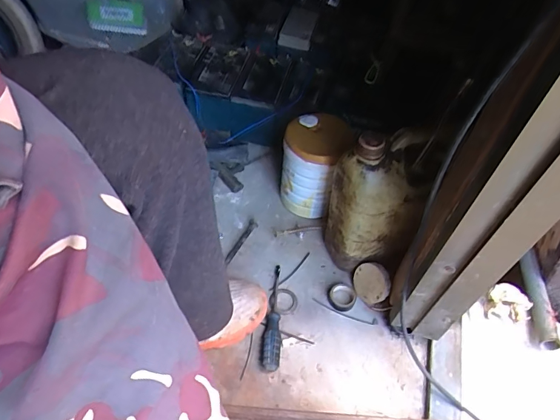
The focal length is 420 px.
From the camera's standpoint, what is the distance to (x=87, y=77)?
10.70 inches

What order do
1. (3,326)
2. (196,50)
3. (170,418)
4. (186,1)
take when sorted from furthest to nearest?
(186,1) > (196,50) > (170,418) > (3,326)

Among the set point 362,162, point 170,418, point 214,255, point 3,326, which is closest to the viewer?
point 3,326

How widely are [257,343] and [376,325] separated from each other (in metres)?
0.20

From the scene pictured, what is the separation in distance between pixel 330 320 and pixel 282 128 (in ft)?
1.29

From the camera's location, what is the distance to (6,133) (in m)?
0.23

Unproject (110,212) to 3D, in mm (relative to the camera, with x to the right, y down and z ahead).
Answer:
(-112, 1, 278)

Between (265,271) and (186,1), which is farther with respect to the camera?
(186,1)

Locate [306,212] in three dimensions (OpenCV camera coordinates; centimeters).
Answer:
(5.3, 0.4, 84.3)

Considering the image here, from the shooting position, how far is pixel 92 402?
27.3 centimetres

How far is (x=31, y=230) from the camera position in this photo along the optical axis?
0.23 metres

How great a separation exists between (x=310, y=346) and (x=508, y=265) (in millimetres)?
340

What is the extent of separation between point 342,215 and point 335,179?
0.06m

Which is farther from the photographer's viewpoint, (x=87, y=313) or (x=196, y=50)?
(x=196, y=50)

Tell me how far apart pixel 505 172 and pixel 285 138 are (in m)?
0.43

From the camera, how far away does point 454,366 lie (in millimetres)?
668

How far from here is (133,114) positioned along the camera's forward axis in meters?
0.28

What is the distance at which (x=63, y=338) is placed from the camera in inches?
9.78

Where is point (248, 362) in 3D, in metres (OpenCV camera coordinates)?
(-0.050, 0.242, 0.670)

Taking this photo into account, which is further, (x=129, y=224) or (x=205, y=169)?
(x=205, y=169)

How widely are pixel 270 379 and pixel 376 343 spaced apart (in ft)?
0.61

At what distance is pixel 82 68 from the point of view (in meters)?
0.28

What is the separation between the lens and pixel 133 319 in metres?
0.28
